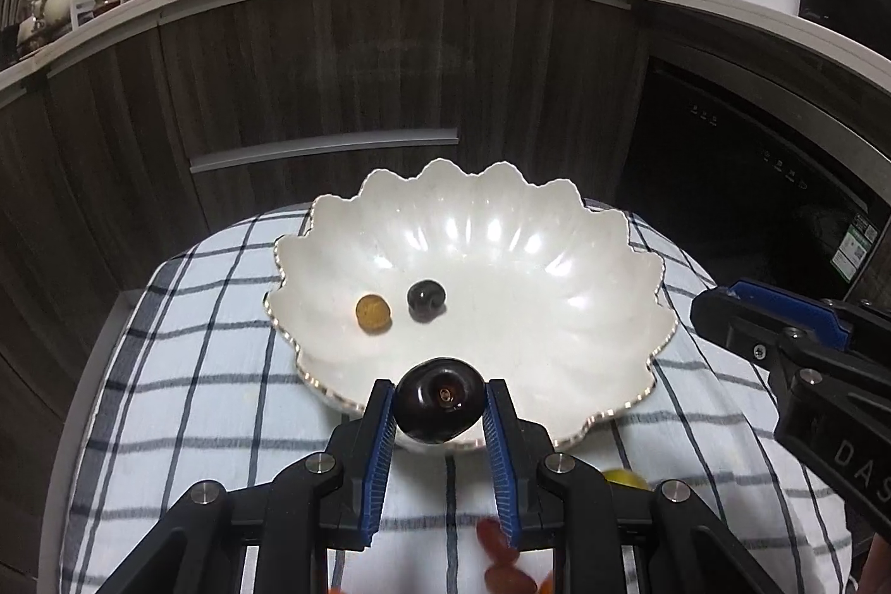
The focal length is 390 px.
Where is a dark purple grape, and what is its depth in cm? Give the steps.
Position in the image: (441, 396)
Endpoints: (397, 425), (478, 374)
Size in pixels = sqrt((478 - 397)^2 + (425 - 374)^2) = 96 px
Real size ≈ 2.7 cm
Distance = focal length * real size / size in pixels = 390 * 2.7 / 96 = 11.0 cm
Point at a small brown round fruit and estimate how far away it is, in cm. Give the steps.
Position in the image: (371, 308)
Endpoints: (367, 294), (379, 331)
Size in pixels = sqrt((379 - 367)^2 + (331 - 294)^2) = 39 px
Real size ≈ 2.8 cm
Distance = focal length * real size / size in pixels = 390 * 2.8 / 39 = 28.0 cm
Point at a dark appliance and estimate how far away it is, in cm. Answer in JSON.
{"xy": [764, 199], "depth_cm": 42.5}
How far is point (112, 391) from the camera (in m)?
0.221
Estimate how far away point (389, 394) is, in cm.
11.0
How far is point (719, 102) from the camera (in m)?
0.467
